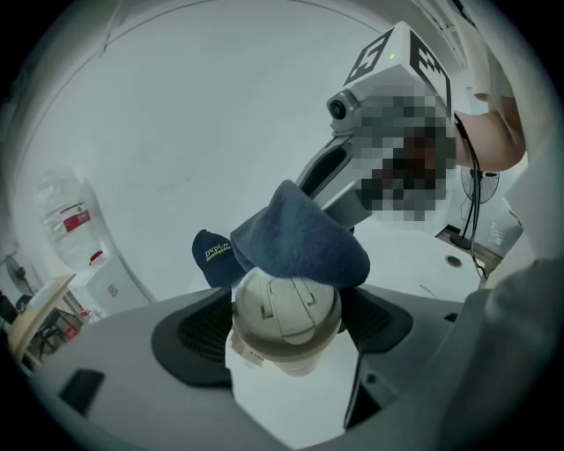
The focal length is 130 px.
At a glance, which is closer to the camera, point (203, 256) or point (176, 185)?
point (203, 256)

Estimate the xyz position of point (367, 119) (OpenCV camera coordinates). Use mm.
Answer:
(62, -77, 73)

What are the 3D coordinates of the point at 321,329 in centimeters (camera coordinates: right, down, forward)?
(2.6, 7.5, 7.8)

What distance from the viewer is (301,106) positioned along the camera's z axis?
1.457 ft

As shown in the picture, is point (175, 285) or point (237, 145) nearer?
point (237, 145)

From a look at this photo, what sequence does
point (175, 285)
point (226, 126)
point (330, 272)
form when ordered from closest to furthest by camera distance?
point (330, 272) < point (226, 126) < point (175, 285)

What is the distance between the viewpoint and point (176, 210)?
19.02 inches

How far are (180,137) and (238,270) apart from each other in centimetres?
54.8

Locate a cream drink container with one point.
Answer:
(285, 320)

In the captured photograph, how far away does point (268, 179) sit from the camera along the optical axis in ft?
1.752

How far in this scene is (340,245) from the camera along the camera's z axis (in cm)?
6.6

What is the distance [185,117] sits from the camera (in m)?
0.362

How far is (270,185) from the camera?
546 mm

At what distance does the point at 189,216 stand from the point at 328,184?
612 millimetres

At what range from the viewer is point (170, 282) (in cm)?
58.7

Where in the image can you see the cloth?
(299,240)

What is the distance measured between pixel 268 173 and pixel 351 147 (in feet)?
1.569

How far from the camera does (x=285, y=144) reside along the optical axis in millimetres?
496

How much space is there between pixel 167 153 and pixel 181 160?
0.069 metres
